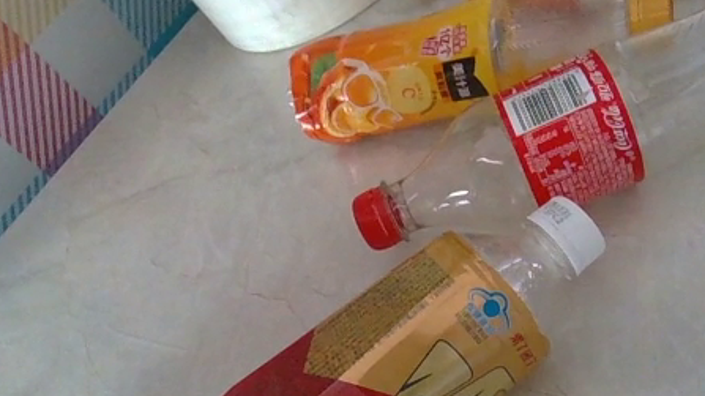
Starting at the white cap at <559, 218> and applying the offset to the red cap at <377, 218> twice, on which side of the red cap at <377, 218> do you land, left or right?
[A] right
[B] left
B
As the camera sees it, on which side, left or right, is the white cap at <559, 218> free to be touched without a sideways swipe also catching the red cap at <377, 218>?
[A] left
[B] right
B
